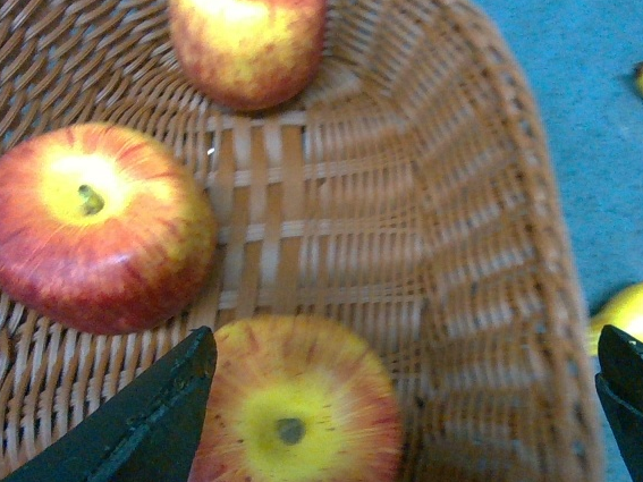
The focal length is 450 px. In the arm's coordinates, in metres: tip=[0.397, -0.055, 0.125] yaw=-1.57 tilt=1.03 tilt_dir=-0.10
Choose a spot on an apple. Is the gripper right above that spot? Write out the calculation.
Apple: pixel (106, 223)
Going straight down, the gripper lands at: (368, 368)
Gap right in the image ~ -0.080 m
Gap up in the image ~ 0.037 m
Image right, in the arm's axes = (cos(yaw), sin(yaw)) = (cos(-1.57), sin(-1.57)) = (0.001, -1.000)
Image up, in the arm's axes = (-sin(yaw), cos(yaw)) = (1.000, 0.001)
Move = gap right * image right + gap up * image up = -0.080 * (0.001, -1.000) + 0.037 * (1.000, 0.001) = (0.037, 0.080) m
Goal = tip + move = (0.397, -0.055) + (0.037, 0.080) = (0.434, 0.025) m
Length of the move = sqrt(0.037**2 + 0.080**2) = 0.088 m
Lined up (within 0.02 m)? 0.088 >= 0.02, so no
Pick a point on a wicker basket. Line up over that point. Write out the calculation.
Wicker basket: pixel (386, 204)
Going straight down, the gripper lands at: (368, 368)
Gap right in the image ~ 0.019 m
Gap up in the image ~ 0.092 m
Image right, in the arm's axes = (cos(yaw), sin(yaw)) = (cos(-1.57), sin(-1.57)) = (0.001, -1.000)
Image up, in the arm's axes = (-sin(yaw), cos(yaw)) = (1.000, 0.001)
Move = gap right * image right + gap up * image up = 0.019 * (0.001, -1.000) + 0.092 * (1.000, 0.001) = (0.092, -0.019) m
Goal = tip + move = (0.397, -0.055) + (0.092, -0.019) = (0.489, -0.074) m
Length of the move = sqrt(0.092**2 + (-0.019)**2) = 0.094 m
Lined up already (within 0.02 m)? 0.094 >= 0.02, so no
